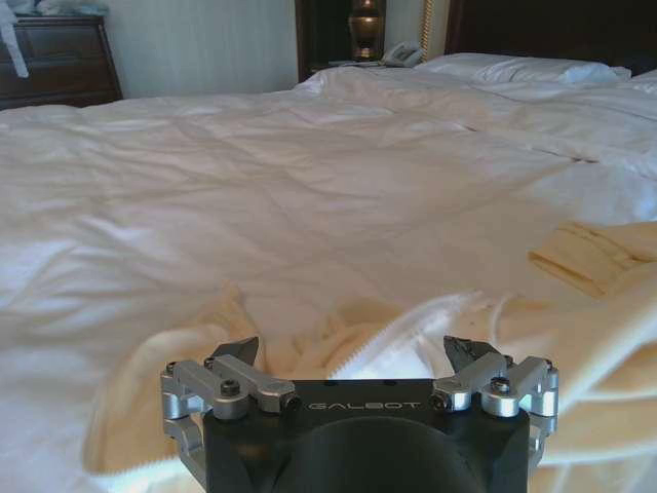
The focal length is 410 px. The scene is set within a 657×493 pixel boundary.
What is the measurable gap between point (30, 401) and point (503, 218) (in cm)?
58.1

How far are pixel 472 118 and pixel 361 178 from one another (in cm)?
46.9

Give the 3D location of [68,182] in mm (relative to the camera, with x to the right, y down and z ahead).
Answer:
(-463, -123, 708)

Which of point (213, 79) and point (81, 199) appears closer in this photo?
point (81, 199)

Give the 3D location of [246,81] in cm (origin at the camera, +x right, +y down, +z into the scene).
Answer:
(-72.5, -147.3, 348.9)

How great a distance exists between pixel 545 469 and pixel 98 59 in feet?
9.859

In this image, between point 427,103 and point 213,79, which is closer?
point 427,103

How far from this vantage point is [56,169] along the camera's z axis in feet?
2.548

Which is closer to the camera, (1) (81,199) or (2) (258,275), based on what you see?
(2) (258,275)

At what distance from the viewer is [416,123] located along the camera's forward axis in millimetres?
1007

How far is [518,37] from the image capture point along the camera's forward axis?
1.899m

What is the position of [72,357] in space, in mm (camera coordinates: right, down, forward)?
(-218, 90, 339)

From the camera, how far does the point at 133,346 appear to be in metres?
0.353

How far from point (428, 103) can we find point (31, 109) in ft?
3.859

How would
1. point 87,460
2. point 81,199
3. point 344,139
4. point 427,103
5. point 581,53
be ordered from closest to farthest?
1. point 87,460
2. point 81,199
3. point 344,139
4. point 427,103
5. point 581,53

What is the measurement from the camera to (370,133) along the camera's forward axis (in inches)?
38.94

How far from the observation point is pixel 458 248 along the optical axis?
528 millimetres

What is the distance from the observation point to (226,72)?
336.2cm

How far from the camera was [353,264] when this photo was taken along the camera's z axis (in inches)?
19.41

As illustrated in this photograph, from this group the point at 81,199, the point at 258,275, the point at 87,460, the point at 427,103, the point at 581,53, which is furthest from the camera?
the point at 581,53

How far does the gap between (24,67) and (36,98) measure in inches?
6.71

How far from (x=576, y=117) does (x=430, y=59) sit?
1739 millimetres

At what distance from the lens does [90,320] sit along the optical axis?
389 millimetres
